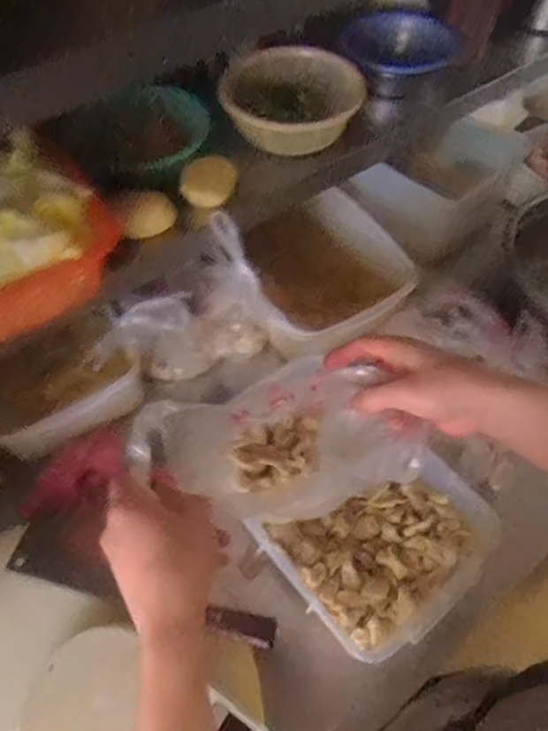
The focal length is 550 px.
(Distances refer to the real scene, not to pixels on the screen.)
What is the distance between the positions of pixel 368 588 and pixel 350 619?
4.2 cm

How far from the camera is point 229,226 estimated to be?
636 mm

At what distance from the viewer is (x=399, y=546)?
0.61 m

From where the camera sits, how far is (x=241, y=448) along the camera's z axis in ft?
1.71

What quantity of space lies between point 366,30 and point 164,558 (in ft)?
2.41

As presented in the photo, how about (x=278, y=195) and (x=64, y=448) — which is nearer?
(x=64, y=448)

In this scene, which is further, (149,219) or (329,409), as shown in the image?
(149,219)

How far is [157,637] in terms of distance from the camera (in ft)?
1.04

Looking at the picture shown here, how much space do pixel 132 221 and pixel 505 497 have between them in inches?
21.38

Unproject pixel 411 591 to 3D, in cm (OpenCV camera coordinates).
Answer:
(14.8, 24.3, 58.9)

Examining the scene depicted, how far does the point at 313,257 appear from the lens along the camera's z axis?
0.94 m

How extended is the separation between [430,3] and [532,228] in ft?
1.31

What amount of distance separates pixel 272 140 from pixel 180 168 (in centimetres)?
12.4

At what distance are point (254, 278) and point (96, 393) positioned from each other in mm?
260

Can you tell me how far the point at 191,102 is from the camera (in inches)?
27.54

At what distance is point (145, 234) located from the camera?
1.985 ft

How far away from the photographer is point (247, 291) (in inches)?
28.27

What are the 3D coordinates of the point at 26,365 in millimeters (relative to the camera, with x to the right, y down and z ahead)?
(-306, -1, 675)

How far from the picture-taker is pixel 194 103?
70.0cm

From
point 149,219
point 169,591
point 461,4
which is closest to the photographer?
point 169,591

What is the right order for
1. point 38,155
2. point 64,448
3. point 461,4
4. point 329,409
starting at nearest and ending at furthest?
point 329,409, point 38,155, point 64,448, point 461,4

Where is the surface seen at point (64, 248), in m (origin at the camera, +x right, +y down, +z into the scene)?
(-0.185, -0.103, 0.482)
